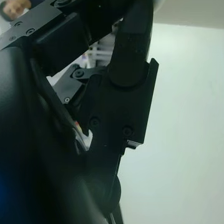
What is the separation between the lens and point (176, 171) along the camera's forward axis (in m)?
0.306

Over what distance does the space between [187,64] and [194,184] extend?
169 mm

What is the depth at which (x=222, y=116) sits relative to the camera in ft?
0.763

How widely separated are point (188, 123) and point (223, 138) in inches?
2.21

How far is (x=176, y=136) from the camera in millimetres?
310

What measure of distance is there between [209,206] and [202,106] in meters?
0.122

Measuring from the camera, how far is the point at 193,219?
0.271 meters

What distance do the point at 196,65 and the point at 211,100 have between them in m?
0.056

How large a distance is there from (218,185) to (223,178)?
0.013 meters

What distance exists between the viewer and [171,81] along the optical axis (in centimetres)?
32.3

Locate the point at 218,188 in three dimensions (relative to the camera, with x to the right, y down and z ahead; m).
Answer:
(0.121, 0.087, 0.237)

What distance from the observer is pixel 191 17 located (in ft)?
0.478

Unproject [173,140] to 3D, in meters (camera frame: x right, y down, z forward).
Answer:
(0.097, 0.044, 0.315)

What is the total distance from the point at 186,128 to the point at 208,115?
0.043 m

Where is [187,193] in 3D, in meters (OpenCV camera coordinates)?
(0.104, 0.113, 0.284)

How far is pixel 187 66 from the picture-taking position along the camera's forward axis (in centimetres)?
28.7

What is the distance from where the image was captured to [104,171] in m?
0.077

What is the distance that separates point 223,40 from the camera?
22.8 cm
